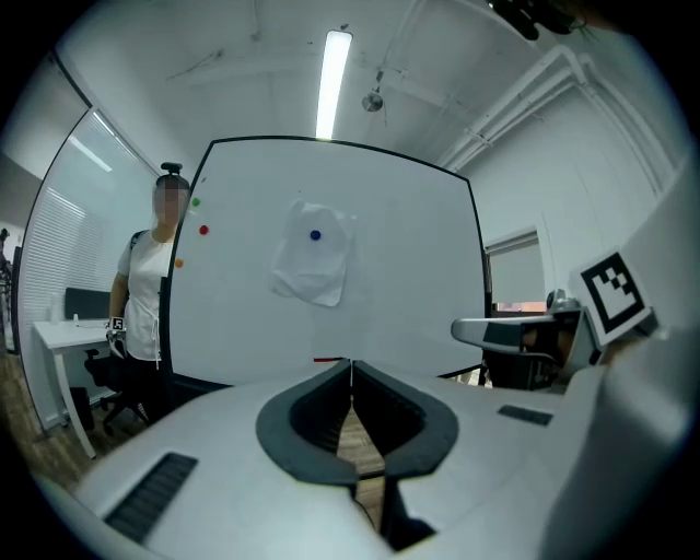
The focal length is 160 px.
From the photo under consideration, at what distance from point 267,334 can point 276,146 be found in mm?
665

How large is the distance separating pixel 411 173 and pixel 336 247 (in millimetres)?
466

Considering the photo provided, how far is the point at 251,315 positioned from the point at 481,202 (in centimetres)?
254.9

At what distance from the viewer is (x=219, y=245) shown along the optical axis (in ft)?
1.384

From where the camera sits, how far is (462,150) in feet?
4.762

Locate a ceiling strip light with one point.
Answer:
(331, 82)

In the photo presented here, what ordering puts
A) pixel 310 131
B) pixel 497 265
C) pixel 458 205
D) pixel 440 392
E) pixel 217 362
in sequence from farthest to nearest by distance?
pixel 310 131 > pixel 497 265 > pixel 458 205 > pixel 217 362 > pixel 440 392

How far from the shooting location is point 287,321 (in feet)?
1.425

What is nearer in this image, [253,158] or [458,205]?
[253,158]

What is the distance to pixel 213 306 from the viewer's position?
399mm

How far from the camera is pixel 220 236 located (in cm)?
42.5

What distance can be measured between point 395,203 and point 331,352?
0.536 meters

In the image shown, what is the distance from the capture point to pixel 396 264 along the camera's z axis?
20.37 inches

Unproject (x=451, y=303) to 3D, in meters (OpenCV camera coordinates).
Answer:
(0.368, 0.087, 0.544)

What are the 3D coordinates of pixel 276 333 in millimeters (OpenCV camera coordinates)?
(-205, 148, 425)

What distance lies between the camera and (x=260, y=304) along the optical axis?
426 millimetres

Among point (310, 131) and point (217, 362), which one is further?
point (310, 131)

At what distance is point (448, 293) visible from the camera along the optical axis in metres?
0.546
